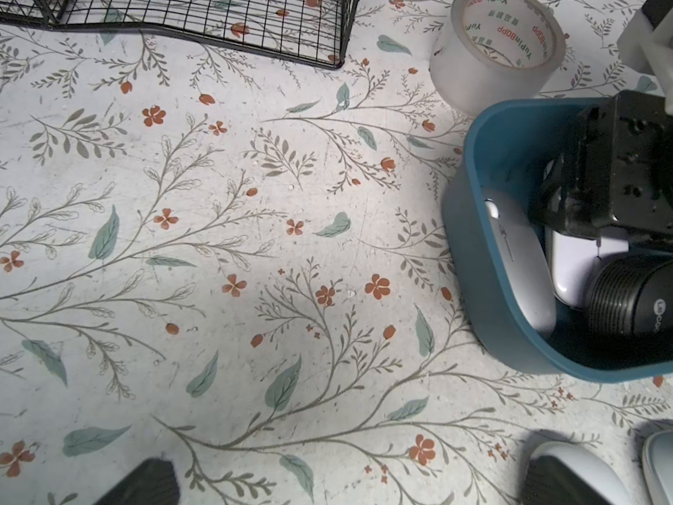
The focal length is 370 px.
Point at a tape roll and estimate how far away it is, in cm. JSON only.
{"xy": [501, 43], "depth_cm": 33.5}
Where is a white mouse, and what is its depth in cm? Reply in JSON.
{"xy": [579, 455], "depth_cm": 21.4}
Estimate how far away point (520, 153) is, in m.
0.27
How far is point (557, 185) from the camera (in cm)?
24.2
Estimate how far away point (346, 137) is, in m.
0.29
